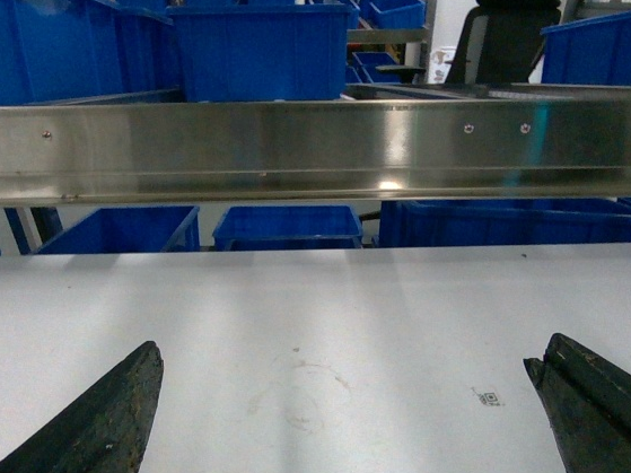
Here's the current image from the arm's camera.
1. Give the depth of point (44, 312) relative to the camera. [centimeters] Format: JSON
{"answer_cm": 45.2}
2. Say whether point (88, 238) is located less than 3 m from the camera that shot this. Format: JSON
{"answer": true}
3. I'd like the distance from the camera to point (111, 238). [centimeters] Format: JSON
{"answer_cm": 150.2}
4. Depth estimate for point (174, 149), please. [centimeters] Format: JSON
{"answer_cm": 46.0}
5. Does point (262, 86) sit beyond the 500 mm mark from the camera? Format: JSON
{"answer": true}
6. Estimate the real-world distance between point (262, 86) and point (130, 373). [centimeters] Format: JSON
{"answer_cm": 90.0}
